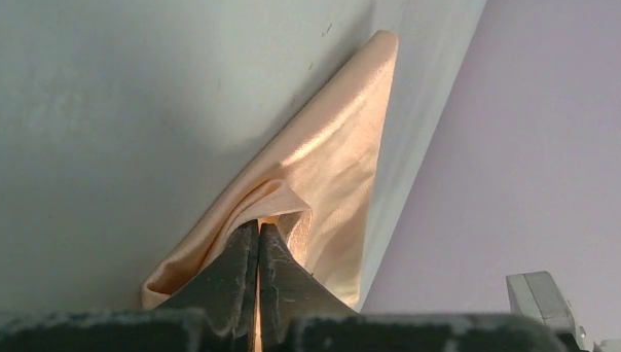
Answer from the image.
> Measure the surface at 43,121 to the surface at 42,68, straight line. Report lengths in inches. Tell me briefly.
Looks like 0.3 in.
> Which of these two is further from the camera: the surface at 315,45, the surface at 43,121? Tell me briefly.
The surface at 315,45 is farther.
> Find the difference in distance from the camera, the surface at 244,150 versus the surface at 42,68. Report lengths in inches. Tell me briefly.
2.9 in more distance.
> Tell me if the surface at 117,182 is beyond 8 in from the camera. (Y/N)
N
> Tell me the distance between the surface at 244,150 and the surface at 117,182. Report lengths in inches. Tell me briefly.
About 2.1 in.
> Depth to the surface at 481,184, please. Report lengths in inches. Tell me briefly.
30.9 in from the camera.
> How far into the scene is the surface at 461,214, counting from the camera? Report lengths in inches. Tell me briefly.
About 31.6 in from the camera.
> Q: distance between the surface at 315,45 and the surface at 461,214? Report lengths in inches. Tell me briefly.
~27.7 in
